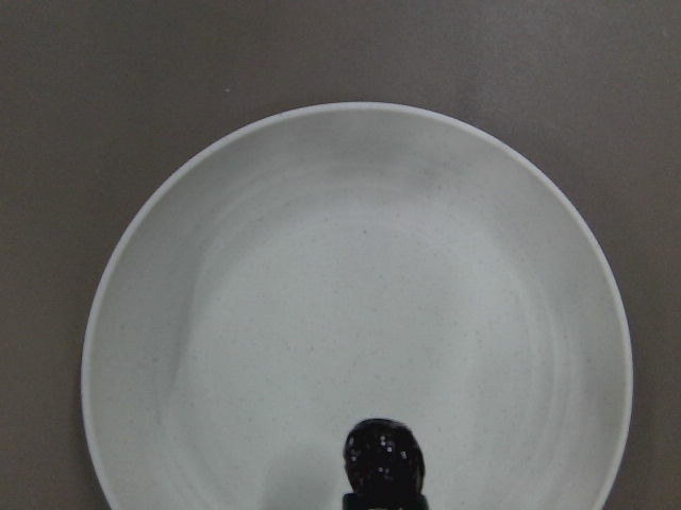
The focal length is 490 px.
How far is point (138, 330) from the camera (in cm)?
18.3
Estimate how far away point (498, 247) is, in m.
0.200
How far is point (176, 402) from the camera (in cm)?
19.1
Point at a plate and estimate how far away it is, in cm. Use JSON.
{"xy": [351, 262], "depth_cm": 20.0}
